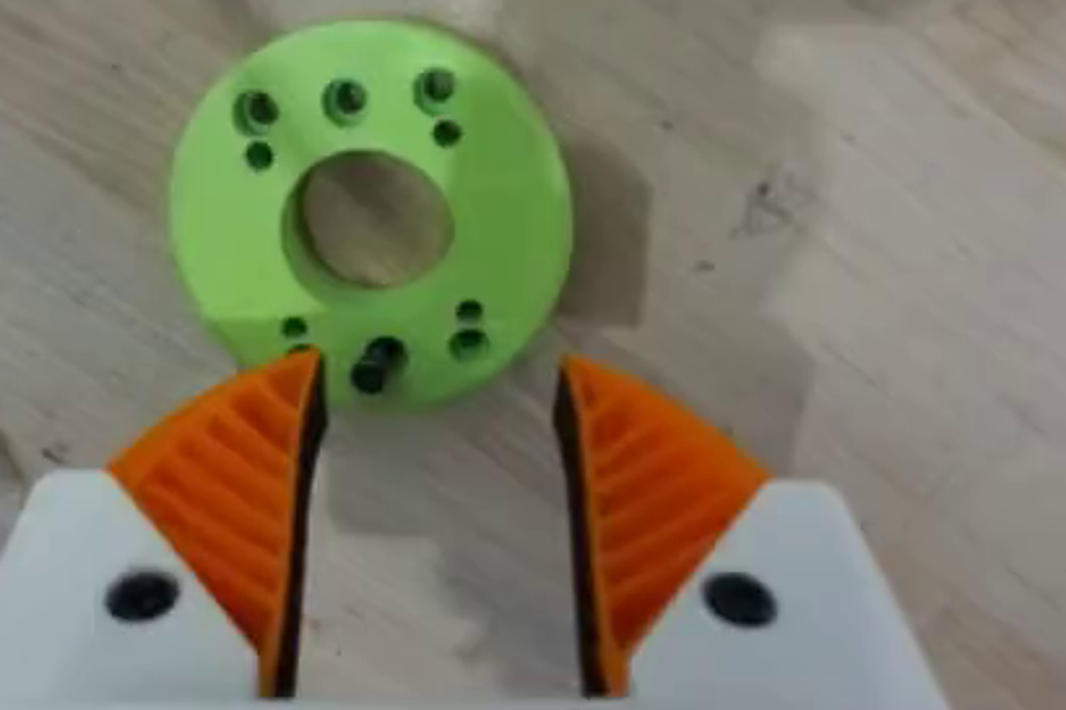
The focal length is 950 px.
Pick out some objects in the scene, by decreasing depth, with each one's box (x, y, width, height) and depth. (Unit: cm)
- black screw: [351, 338, 55, 57], 21.5 cm
- green plastic ring: [172, 21, 400, 387], 19.8 cm

